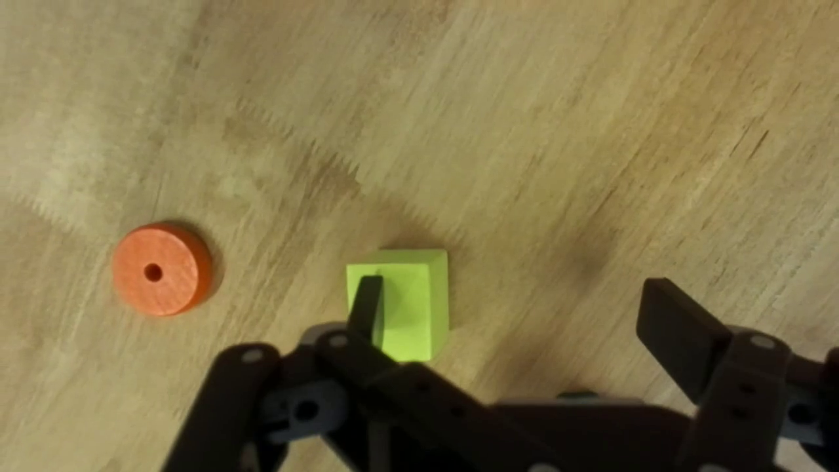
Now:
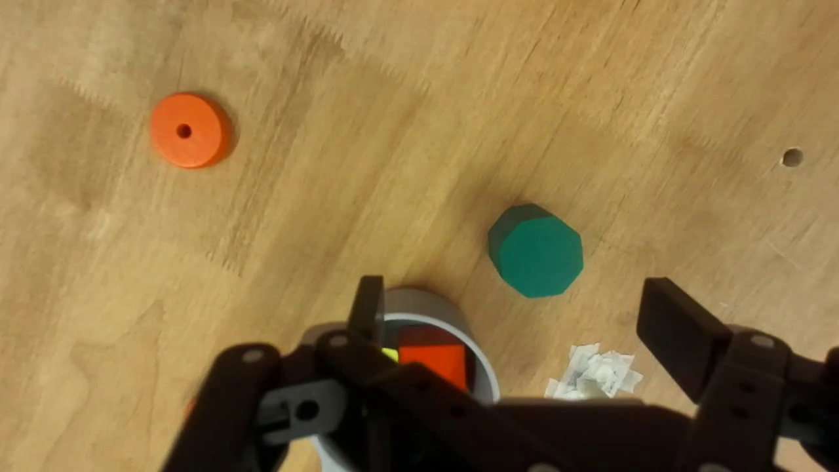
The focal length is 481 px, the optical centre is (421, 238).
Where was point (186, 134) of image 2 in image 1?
[156, 276]
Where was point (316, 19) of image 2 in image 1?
[327, 144]
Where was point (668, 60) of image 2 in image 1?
[793, 226]
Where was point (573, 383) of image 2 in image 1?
out of view
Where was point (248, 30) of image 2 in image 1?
[242, 152]
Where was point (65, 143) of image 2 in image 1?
[19, 269]
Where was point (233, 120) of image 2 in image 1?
[216, 258]
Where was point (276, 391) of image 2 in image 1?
on the gripper
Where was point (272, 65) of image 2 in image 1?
[269, 196]
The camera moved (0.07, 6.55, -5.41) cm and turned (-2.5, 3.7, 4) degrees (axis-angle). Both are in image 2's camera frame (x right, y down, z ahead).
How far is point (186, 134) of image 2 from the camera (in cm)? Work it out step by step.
Match in image 1: (156, 276)
Lens distortion: small
Without the rotation = (156, 276) rotated by (2.5, -3.7, -4) degrees = (118, 276)
Shift in y = 276 - 134 = 142 px
Pixels from centre = 276 - 238 = 38 px
Depth = (focal length * move down - pixels from centre * move ahead) / shift = (481 * 6.55 - 38 * (-5.41)) / 142 = (3150.55 - (-205.58)) / 142 = 3356.13 / 142 = 23.6 cm
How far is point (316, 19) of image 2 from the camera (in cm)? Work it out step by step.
Match in image 1: (327, 144)
Lens distortion: small
Without the rotation = (327, 144) rotated by (2.5, -3.7, -4) degrees = (286, 128)
Shift in y = 128 - 19 = 109 px
Pixels from centre = 128 - 238 = -110 px
Depth = (focal length * move down - pixels from centre * move ahead) / shift = (481 * 6.55 - (-110) * (-5.41)) / 109 = (3150.55 - 595.1) / 109 = 2555.45 / 109 = 23.4 cm
